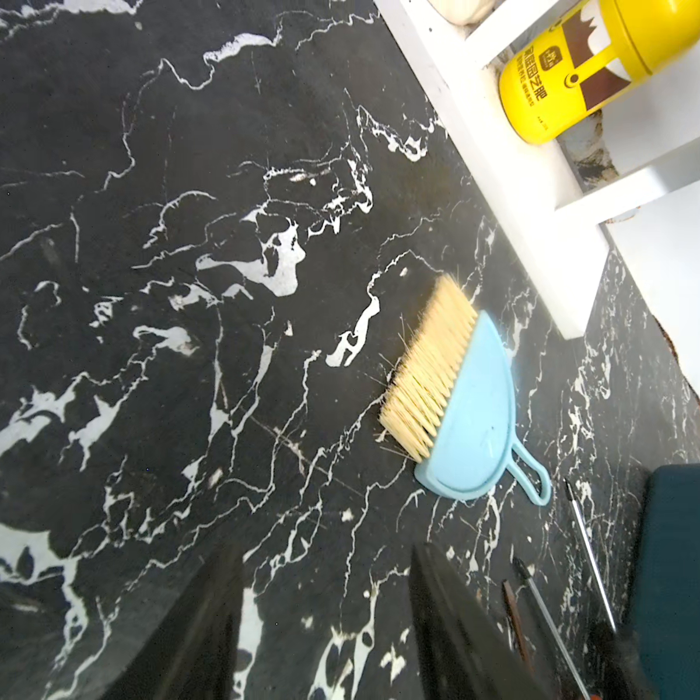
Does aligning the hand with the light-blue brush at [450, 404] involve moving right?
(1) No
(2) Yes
(2) Yes
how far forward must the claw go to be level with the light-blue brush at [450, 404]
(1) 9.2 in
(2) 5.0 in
(2) 5.0 in
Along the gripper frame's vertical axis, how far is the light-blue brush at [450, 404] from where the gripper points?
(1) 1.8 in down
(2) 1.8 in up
(1) 1.8 in down
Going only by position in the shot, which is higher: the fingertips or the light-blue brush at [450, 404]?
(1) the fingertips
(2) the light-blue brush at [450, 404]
(2) the light-blue brush at [450, 404]
